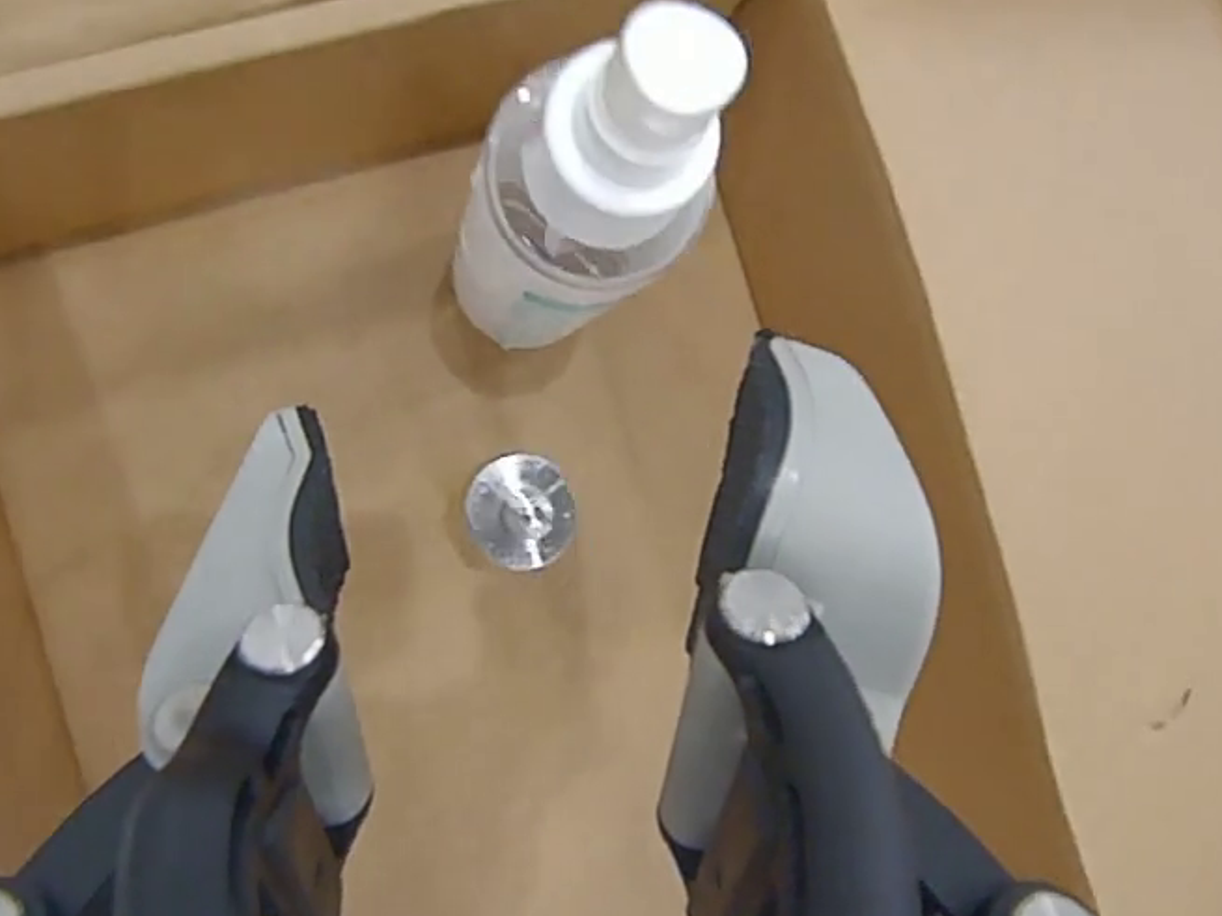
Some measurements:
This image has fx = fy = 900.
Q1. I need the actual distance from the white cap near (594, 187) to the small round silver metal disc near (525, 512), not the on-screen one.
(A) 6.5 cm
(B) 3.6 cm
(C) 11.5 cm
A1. (C) 11.5 cm

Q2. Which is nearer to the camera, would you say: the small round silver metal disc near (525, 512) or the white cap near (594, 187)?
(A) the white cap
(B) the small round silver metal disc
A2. (A) the white cap

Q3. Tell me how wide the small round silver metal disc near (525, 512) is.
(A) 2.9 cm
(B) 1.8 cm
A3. (A) 2.9 cm

